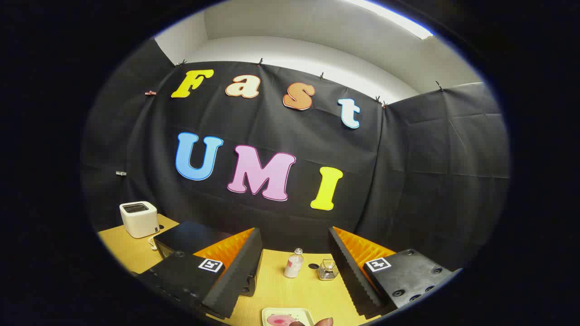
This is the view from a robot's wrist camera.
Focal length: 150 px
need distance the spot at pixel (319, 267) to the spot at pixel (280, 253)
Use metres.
0.249 metres
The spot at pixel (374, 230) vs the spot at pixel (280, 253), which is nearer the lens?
the spot at pixel (280, 253)
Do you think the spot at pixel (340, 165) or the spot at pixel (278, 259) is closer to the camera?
the spot at pixel (278, 259)
